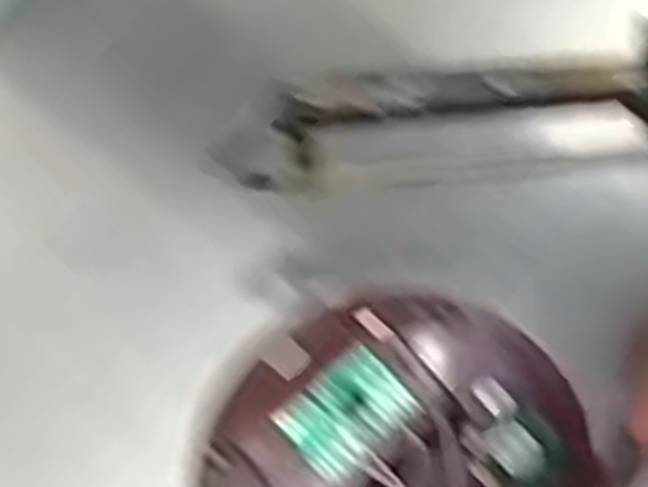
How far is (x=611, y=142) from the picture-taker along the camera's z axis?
11.47 inches

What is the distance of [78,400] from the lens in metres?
0.404

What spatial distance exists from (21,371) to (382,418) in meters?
0.120

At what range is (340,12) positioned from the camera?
51.9 cm

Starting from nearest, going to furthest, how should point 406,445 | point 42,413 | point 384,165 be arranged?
point 384,165, point 406,445, point 42,413

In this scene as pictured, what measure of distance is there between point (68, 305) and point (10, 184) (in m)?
0.045

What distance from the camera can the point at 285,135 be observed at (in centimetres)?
29.7

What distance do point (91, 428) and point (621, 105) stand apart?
0.661 ft

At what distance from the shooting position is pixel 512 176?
0.980ft

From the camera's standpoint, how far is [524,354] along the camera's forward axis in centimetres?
39.1

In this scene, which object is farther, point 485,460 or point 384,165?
point 485,460

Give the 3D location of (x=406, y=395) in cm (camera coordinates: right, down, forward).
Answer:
(2.4, 4.5, 37.3)

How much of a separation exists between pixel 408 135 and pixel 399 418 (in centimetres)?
10.8

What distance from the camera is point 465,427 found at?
0.379 metres

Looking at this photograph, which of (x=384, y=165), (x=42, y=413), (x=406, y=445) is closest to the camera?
(x=384, y=165)

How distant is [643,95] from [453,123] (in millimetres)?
43

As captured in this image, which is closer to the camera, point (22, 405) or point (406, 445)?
point (406, 445)

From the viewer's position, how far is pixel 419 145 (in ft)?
0.966

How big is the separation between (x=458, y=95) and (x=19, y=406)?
0.194 meters

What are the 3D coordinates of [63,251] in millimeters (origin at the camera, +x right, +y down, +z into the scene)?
(-84, 3, 420)

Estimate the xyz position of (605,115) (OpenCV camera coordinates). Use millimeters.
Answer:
(64, -29, 289)

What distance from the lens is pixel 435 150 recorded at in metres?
0.295
